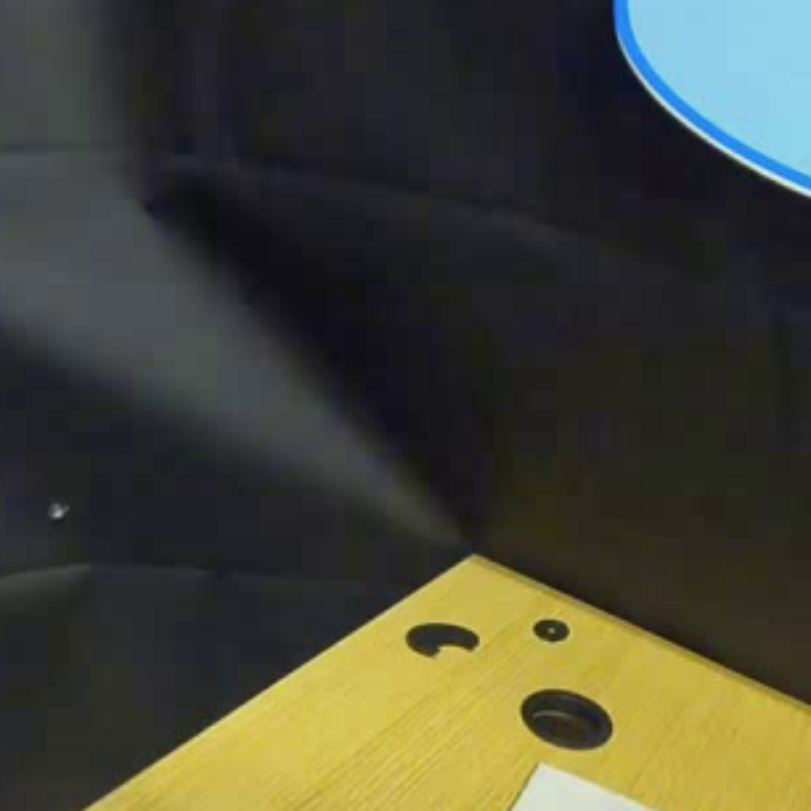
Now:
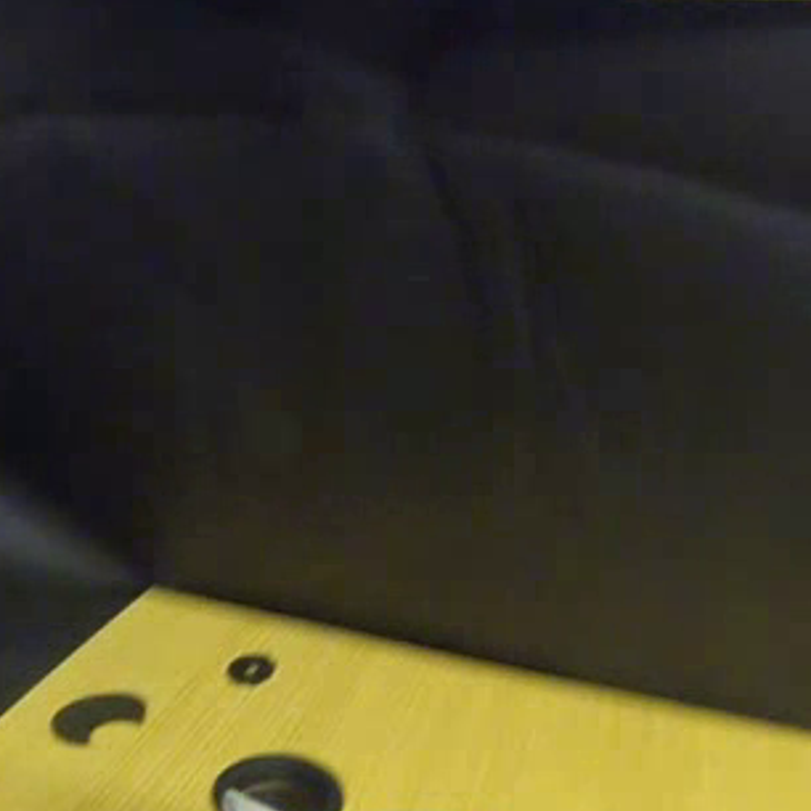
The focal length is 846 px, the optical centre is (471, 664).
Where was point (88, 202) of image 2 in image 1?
[535, 285]
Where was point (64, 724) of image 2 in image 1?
[415, 640]
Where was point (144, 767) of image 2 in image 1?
[469, 683]
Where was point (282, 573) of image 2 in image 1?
[579, 565]
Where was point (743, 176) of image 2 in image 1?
out of view
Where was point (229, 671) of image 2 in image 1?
[534, 628]
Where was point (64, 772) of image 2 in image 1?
[409, 676]
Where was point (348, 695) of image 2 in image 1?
[619, 664]
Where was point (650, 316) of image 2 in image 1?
out of view
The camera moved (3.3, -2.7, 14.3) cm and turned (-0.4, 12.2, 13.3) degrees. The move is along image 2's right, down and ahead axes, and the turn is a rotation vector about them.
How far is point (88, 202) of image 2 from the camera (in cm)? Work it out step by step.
In image 1: (535, 285)
Lens distortion: too large to triangulate
Depth: about 23.1 cm
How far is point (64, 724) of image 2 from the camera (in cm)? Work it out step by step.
In image 1: (415, 640)
Lens distortion: too large to triangulate
Depth: about 34.7 cm
